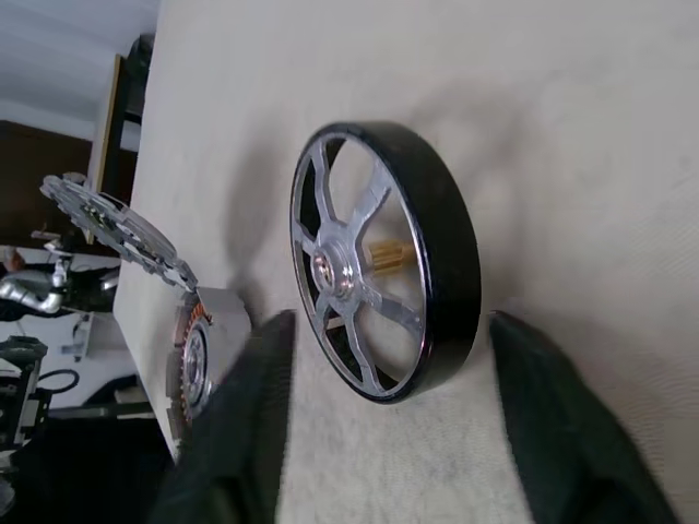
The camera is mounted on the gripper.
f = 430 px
From the camera's viewpoint, is the point at x=329, y=466 closer in than the point at x=640, y=345? (Y/N) Answer: N.
How far does the camera sit from the point at x=567, y=385 (millimetres)? A rough figure will do. Leave out the unit. Answer: 74
Determine whether the point at x=506, y=287 or the point at x=324, y=175 is closer to the camera. Answer: point at x=506, y=287
Checking: how far is the point at x=392, y=414 from my camera right now (millimetres)? A rough figure will do. Leave out the unit. Answer: 131
How far is the point at x=466, y=150 from where the picture was taken (millimetres)? A rough figure will do. Leave out the unit. Answer: 113
